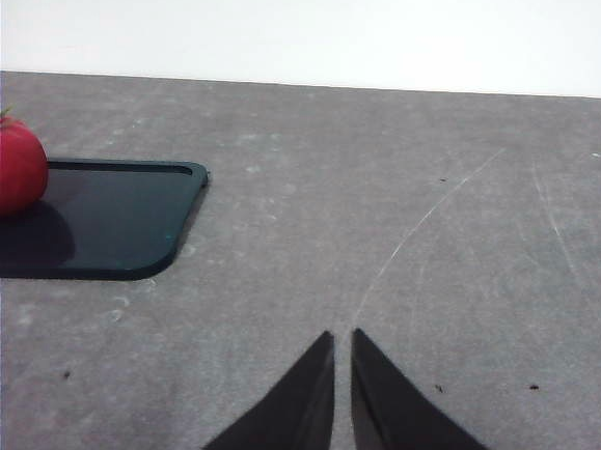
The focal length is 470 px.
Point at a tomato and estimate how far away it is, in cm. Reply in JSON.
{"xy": [24, 167], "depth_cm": 33.2}
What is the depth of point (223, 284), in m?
0.31
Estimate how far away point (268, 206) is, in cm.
39.4
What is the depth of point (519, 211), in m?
0.41
